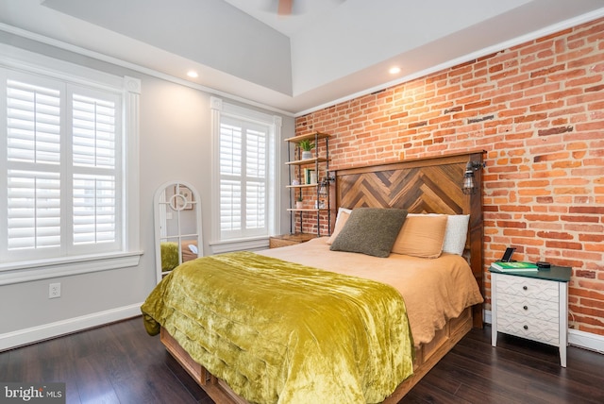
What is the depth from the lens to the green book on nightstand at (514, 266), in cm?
224.5
